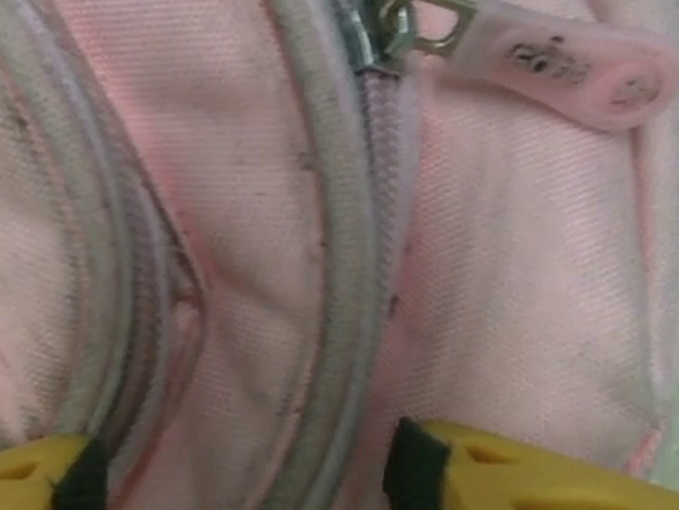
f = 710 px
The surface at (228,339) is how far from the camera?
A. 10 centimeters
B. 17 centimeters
A

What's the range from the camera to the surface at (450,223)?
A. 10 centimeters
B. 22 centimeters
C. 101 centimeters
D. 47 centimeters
A

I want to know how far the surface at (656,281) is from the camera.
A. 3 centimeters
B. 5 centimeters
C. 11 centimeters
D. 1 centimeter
C

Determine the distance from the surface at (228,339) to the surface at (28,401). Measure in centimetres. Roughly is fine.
3 centimeters

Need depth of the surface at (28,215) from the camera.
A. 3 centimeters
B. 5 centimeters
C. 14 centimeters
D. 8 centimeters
D

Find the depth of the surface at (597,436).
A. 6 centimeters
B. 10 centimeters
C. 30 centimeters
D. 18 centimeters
B

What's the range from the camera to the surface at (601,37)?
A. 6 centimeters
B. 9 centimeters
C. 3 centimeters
B

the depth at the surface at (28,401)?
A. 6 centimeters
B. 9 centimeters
B

